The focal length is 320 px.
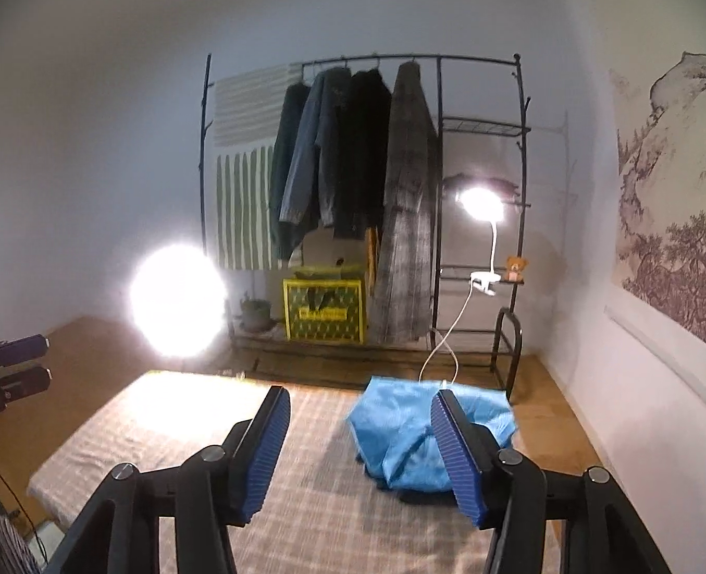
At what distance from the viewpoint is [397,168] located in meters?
0.96

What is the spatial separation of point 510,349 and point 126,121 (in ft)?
9.14

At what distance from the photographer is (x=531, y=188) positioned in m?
1.51

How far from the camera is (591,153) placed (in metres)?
1.09

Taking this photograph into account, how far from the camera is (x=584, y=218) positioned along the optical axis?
1.23 m

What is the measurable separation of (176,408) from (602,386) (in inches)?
60.57

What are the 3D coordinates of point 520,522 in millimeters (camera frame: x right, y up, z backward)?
(37, -51, -48)

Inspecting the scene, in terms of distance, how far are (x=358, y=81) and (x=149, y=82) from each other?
1696 mm

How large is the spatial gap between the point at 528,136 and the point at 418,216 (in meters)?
1.02

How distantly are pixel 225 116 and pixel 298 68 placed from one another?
0.39 metres

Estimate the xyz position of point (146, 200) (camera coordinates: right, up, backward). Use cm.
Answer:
(-136.4, 58.6, -172.4)

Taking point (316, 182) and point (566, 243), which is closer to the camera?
point (316, 182)

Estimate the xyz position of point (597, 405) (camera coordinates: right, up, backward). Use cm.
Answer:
(101.5, -47.4, -95.8)

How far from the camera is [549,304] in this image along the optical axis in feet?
5.40

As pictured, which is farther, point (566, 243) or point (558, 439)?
point (566, 243)

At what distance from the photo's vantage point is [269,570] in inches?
13.31

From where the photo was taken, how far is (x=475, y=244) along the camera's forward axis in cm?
151.5

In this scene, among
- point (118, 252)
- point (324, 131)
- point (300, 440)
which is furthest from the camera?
point (118, 252)

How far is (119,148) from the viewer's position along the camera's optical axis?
1.69 meters

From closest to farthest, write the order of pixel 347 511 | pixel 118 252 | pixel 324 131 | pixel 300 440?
pixel 347 511, pixel 300 440, pixel 324 131, pixel 118 252

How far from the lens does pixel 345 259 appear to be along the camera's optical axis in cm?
146.2

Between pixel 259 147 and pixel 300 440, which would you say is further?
pixel 259 147

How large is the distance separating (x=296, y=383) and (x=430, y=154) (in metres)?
1.12
